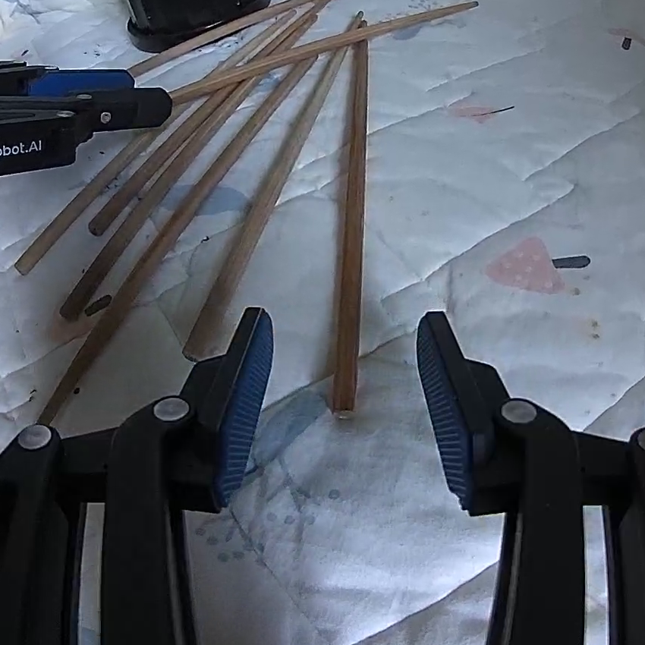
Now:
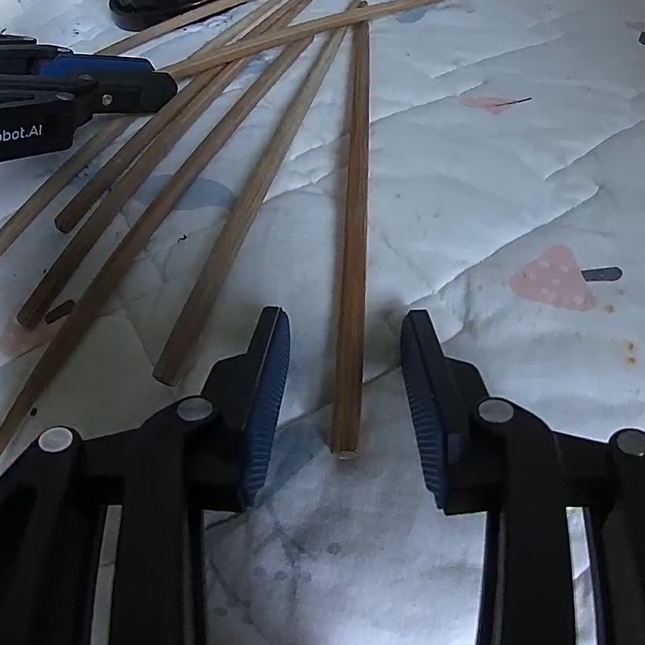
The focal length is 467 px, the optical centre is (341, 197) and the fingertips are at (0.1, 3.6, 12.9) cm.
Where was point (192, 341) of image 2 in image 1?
[216, 324]
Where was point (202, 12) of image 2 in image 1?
[215, 34]
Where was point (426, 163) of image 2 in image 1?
[417, 169]
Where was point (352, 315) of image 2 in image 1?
[351, 300]
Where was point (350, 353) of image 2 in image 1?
[348, 332]
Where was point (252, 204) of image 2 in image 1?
[265, 208]
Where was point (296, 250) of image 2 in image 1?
[303, 247]
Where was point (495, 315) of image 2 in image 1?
[473, 298]
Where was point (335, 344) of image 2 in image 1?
[336, 325]
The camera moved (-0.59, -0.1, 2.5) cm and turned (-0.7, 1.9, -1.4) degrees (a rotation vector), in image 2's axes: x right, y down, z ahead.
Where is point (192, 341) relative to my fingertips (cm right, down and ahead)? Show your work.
Same point in image 1: (216, 324)
Lens distortion: too large to triangulate
Depth by eye ≈ 12.7 cm
Right of the camera ≈ -4.4 cm
Down from the camera ≈ 4.2 cm
From the fingertips = (right, down, depth) - fingertips = (-4.4, 4.2, 12.7) - (0.1, 3.6, 12.9) = (-4.5, 0.6, -0.2) cm
Between the fingers? maybe
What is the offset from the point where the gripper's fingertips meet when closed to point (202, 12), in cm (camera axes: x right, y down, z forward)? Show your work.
Same point in image 1: (215, 34)
Lens distortion: too large to triangulate
Depth by eye ≈ 26.2 cm
Right of the camera ≈ -8.5 cm
Down from the camera ≈ -11.4 cm
From the fingertips = (right, down, depth) - fingertips = (-8.5, -11.4, 26.2) - (0.1, 3.6, 12.9) = (-8.6, -15.0, 13.3) cm
Between the fingers? no
